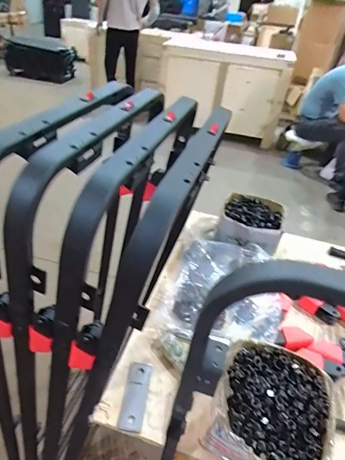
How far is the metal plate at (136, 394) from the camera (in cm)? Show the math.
Endpoints: (142, 363), (128, 432)
Physical size ≈ 10.4 cm
Apparent size = √((142 - 128)² + (432 - 363)²) = 70 px
Focal length ≈ 340 px
Depth = focal length × physical size / apparent size = 340 × 10.4 / 70 = 50.5 cm
